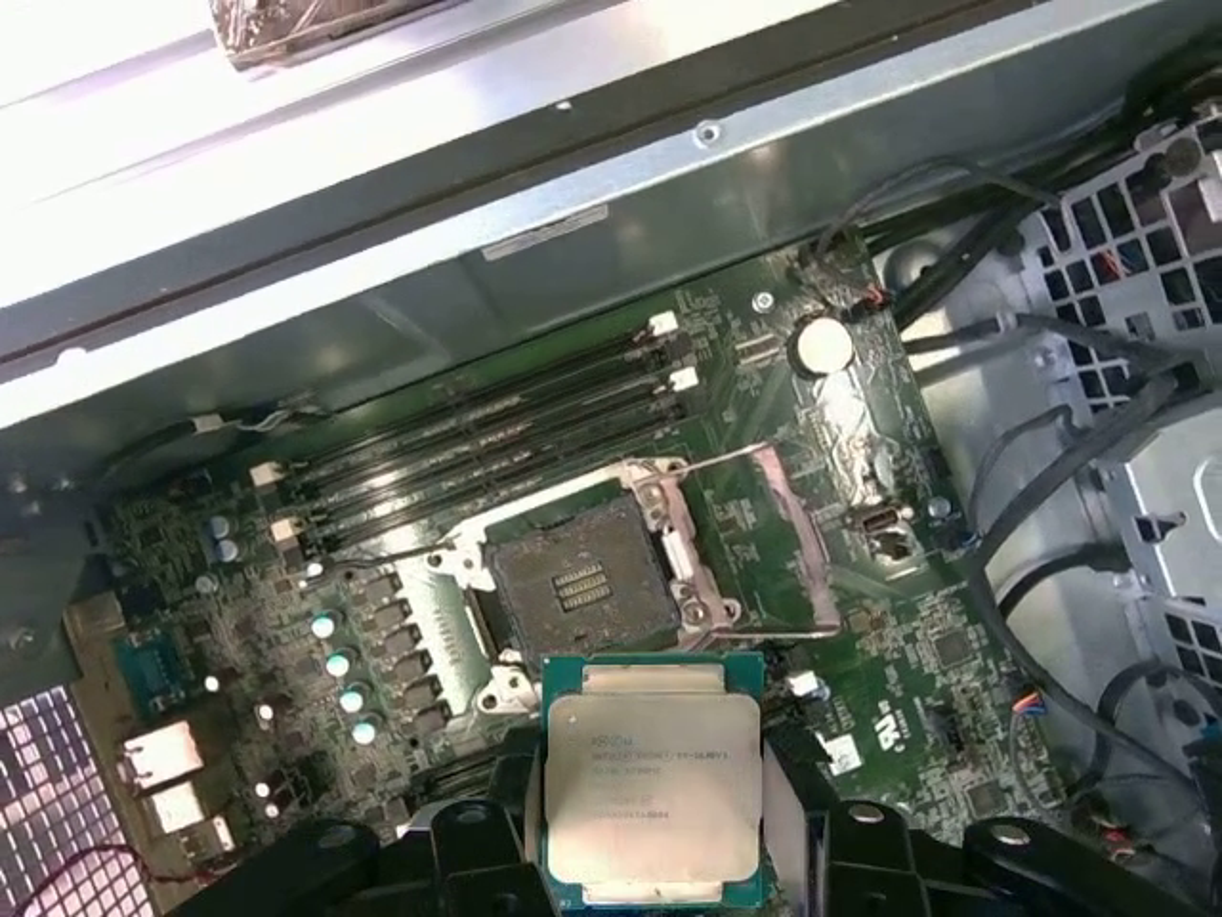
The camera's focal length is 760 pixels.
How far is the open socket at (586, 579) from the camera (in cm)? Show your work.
Physical span ≈ 8.5 cm
Edge pixels: (481, 621), (696, 537)
Span in pixels = √((696 − 481)² + (621 − 537)²) = 231 px
Distance = focal length × physical span ÷ span in pixels = 760 × 8.5 ÷ 231 = 28.0 cm
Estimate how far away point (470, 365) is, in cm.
27.9
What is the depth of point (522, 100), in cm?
30.0
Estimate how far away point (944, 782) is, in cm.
28.5
